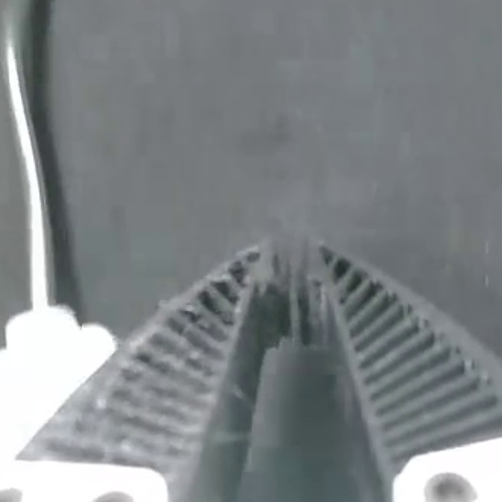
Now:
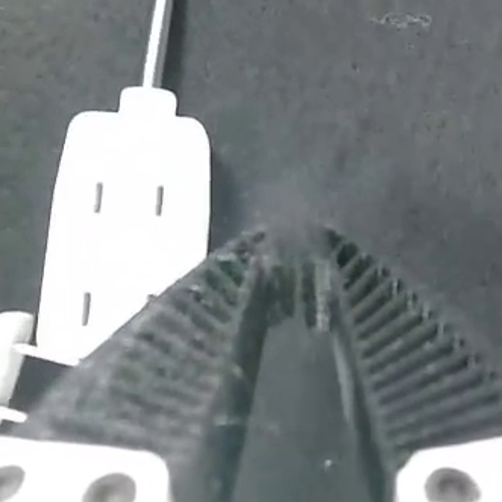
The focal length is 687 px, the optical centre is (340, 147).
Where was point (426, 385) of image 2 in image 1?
moved
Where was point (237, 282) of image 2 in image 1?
on the gripper
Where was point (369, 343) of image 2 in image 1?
on the gripper
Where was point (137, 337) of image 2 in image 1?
on the gripper
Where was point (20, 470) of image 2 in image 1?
on the gripper
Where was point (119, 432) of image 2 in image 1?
on the gripper
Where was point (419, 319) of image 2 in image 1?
on the gripper
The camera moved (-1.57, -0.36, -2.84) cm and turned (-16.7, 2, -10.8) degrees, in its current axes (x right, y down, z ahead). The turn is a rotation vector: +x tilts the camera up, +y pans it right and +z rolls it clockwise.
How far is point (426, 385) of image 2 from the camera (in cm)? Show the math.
Match in image 1: it moved, so can't triangulate
Depth ≈ 9.2 cm
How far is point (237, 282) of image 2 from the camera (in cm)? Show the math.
Match in image 1: it moves with the camera, so can't triangulate
Depth ≈ 11.2 cm
